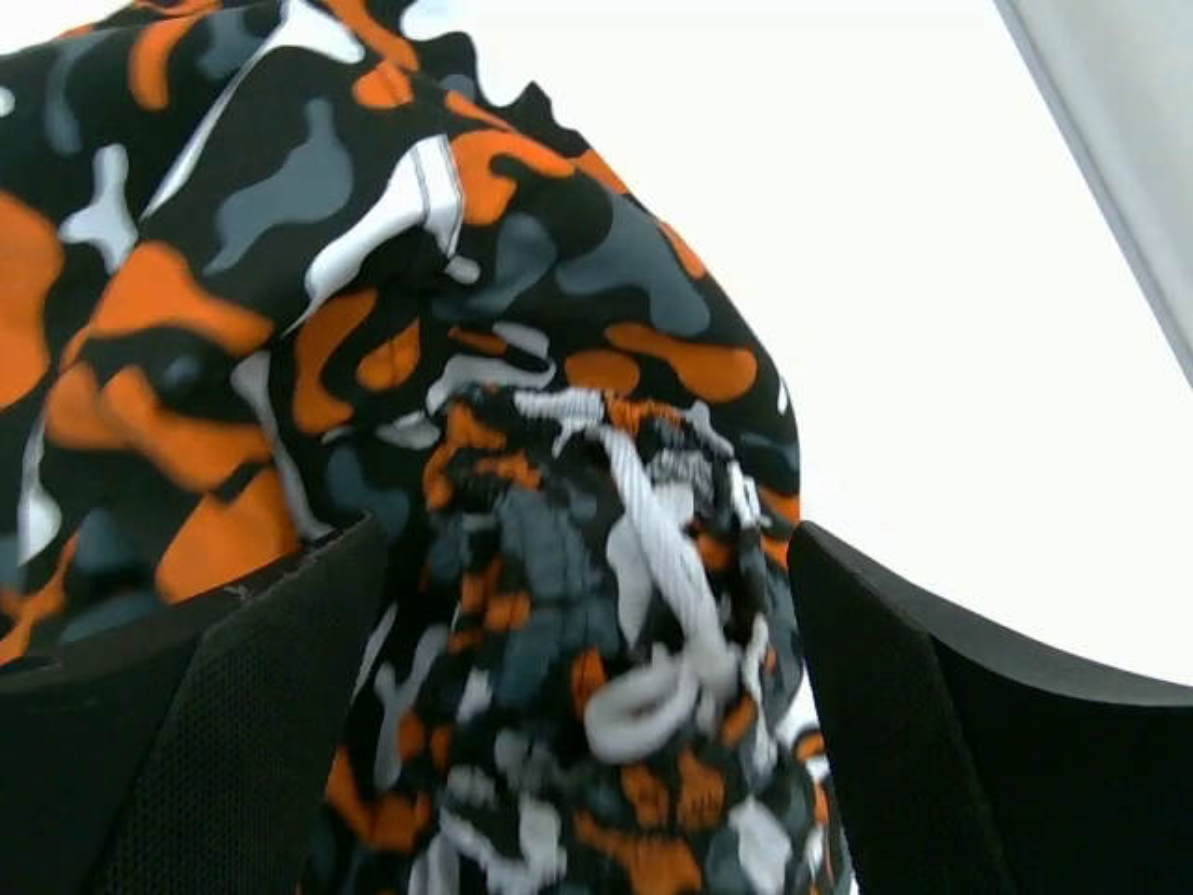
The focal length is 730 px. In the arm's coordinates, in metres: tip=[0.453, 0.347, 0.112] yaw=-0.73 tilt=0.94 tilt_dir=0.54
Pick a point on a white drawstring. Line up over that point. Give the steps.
White drawstring: at (657, 562)
Where the gripper would land: (489, 503)
Error right in the image ≈ 0.020 m
Error up in the image ≈ -0.007 m
Image right, in the arm's axes = (cos(yaw), sin(yaw)) = (cos(-0.73), sin(-0.73)) = (0.745, -0.667)
Image up, in the arm's axes = (-sin(yaw), cos(yaw)) = (0.667, 0.745)
Move = error right × image right + error up × image up = 0.020 × (0.745, -0.667) + (-0.007) × (0.667, 0.745) = (0.010, -0.019) m
Target = tip + move = (0.453, 0.347) + (0.010, -0.019) = (0.463, 0.328) m
Distance to move = √(0.010² + (-0.019)²) = 0.021 m
Lined up before the move (within 0.02 m)? 0.021 ≥ 0.02, so no
